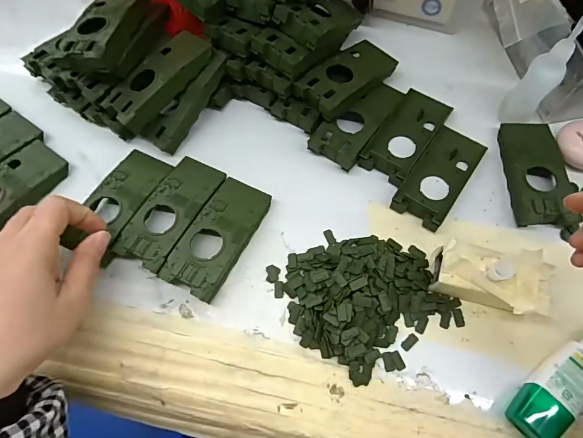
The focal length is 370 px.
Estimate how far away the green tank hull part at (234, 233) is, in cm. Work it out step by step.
Edges: (256, 189), (190, 293)
True size: about 10.3 cm
Size in the image = sqrt((256 - 190)^2 + (293 - 189)^2) = 123 px
Depth = focal length * true size / size in the image = 370 * 10.3 / 123 = 31.0 cm
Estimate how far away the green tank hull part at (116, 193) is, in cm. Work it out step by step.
Edges: (138, 150), (70, 249)
True size: about 10.4 cm
Size in the image = sqrt((138 - 70)^2 + (249 - 150)^2) = 120 px
Depth = focal length * true size / size in the image = 370 * 10.4 / 120 = 32.1 cm
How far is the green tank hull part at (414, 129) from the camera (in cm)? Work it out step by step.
Edges: (431, 98), (379, 171)
True size: about 8.5 cm
Size in the image = sqrt((431 - 379)^2 + (171 - 98)^2) = 90 px
Depth = focal length * true size / size in the image = 370 * 8.5 / 90 = 34.9 cm
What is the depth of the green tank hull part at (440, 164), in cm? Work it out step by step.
Edges: (463, 135), (414, 216)
True size: about 8.5 cm
Size in the image = sqrt((463 - 414)^2 + (216 - 135)^2) = 95 px
Depth = focal length * true size / size in the image = 370 * 8.5 / 95 = 33.1 cm
